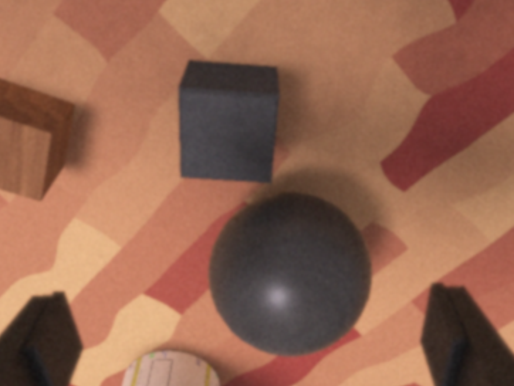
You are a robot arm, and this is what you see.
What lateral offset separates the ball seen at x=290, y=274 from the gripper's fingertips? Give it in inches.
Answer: 0.4 in right
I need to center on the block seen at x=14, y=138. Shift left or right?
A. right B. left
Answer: B.
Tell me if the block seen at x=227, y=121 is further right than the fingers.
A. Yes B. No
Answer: B.
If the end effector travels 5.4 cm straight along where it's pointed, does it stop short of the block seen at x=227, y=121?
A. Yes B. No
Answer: A.
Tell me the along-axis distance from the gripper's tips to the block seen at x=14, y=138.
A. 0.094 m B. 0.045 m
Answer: A.
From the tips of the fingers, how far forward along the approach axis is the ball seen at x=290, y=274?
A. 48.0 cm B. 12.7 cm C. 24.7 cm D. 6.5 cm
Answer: D.
